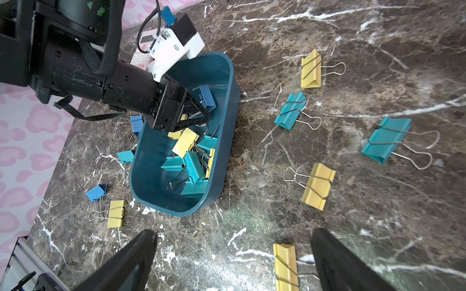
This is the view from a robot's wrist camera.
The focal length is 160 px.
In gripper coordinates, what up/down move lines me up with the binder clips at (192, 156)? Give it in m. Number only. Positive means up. -0.053
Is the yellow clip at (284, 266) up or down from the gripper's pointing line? down
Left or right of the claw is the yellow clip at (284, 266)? right
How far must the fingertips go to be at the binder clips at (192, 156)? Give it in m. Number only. 0.201
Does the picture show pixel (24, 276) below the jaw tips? yes
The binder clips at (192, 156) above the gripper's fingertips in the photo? yes
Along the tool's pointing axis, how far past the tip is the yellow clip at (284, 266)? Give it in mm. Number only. 54
